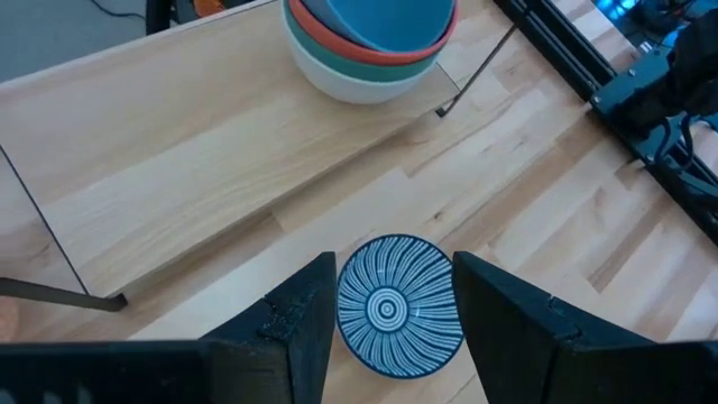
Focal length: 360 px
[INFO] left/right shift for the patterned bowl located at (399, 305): 1.0in right.
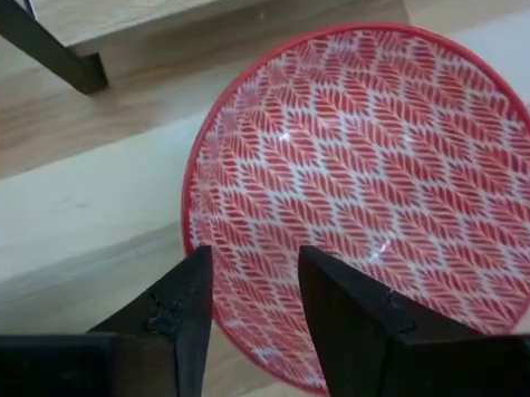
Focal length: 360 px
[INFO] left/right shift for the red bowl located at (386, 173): 2.1in right.
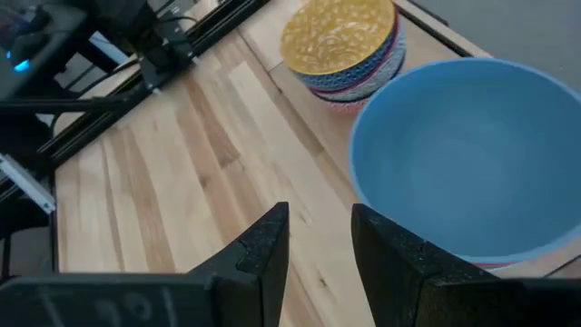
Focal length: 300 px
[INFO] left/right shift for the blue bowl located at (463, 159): 5.2in right.
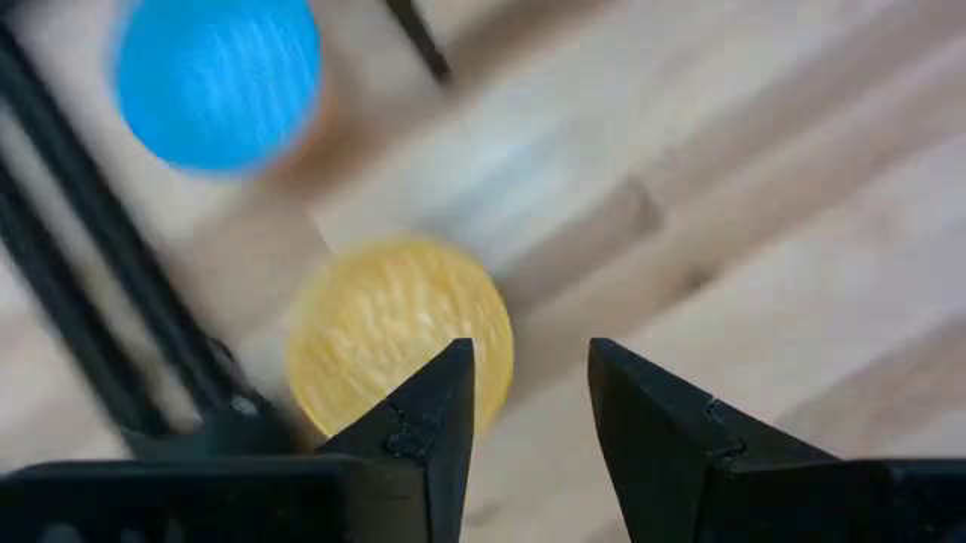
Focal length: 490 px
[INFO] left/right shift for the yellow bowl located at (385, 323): 2.9in left.
